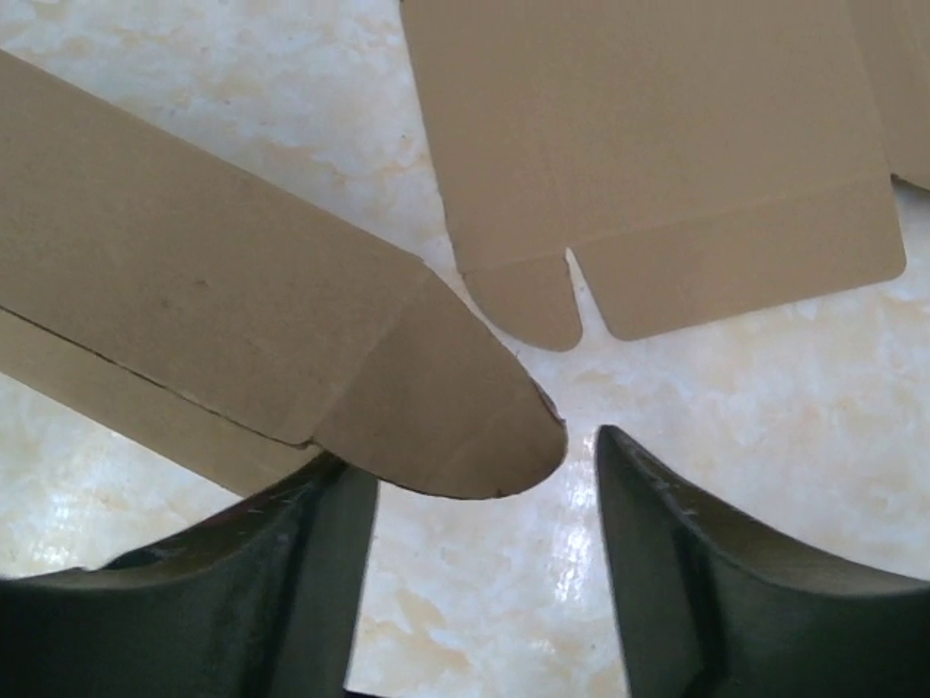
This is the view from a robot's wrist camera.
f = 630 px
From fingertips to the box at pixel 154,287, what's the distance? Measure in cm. 7.7 centimetres
